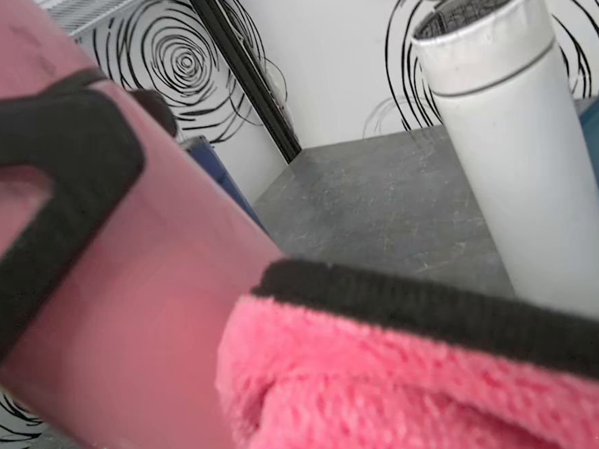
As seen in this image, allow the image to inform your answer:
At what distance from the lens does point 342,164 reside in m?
0.738

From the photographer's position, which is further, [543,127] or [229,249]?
[543,127]

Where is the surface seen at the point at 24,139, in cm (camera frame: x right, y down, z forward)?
(-4.3, -1.3, 7.4)

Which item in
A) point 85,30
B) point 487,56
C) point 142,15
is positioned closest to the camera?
point 487,56

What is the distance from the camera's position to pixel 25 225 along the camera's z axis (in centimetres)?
7.7

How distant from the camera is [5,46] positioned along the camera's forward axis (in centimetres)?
8.6

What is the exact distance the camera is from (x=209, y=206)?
0.107 m

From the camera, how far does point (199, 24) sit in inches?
32.49

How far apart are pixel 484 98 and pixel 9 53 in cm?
19.1

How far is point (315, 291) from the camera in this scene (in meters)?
0.062

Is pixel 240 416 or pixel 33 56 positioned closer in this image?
pixel 240 416

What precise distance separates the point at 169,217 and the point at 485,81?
169 millimetres

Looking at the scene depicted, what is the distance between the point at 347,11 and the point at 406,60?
11.8cm

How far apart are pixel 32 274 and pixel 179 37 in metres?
0.808

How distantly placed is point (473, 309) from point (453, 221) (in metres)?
0.442

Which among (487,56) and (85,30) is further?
(85,30)

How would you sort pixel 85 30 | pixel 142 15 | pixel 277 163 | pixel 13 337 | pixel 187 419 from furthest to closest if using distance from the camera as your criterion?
pixel 277 163, pixel 142 15, pixel 85 30, pixel 187 419, pixel 13 337

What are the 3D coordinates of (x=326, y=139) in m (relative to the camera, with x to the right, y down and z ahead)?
(0.056, -0.159, 0.890)

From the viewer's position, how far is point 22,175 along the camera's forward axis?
79mm

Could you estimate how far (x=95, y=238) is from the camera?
91 mm

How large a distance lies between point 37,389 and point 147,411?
0.072 feet

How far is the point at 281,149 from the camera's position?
93.3 centimetres

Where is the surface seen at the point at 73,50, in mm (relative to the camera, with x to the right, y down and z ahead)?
(-47, -35, 97)
